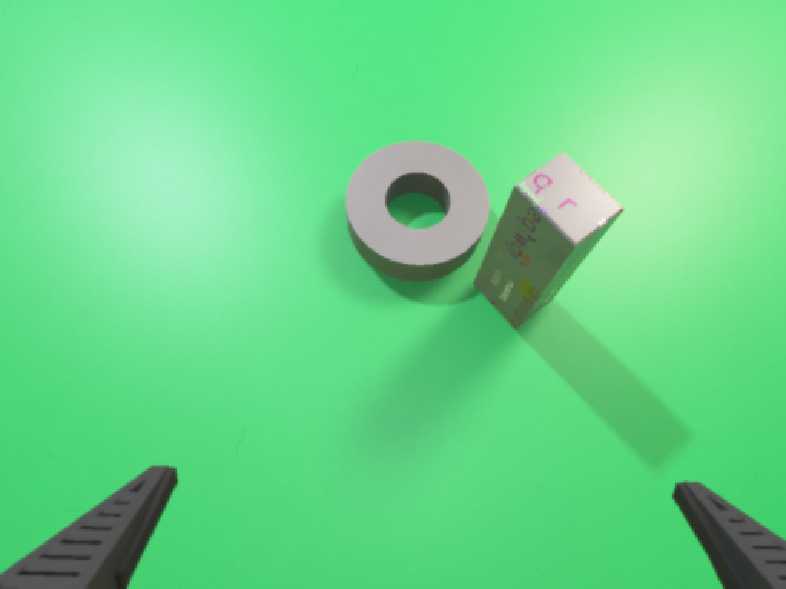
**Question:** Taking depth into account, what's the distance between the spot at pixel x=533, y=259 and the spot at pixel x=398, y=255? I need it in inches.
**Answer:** approx. 2.7 in

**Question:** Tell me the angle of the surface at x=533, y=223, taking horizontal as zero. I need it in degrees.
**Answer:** approx. 90°

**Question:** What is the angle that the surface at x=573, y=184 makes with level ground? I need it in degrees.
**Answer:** approx. 0°

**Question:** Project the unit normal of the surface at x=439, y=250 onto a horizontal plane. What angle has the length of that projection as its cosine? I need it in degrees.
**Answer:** approx. 90°

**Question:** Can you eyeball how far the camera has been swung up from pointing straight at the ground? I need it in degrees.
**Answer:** approx. 22°

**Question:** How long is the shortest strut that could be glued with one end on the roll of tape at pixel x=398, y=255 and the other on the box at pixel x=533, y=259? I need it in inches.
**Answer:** approx. 0.4 in

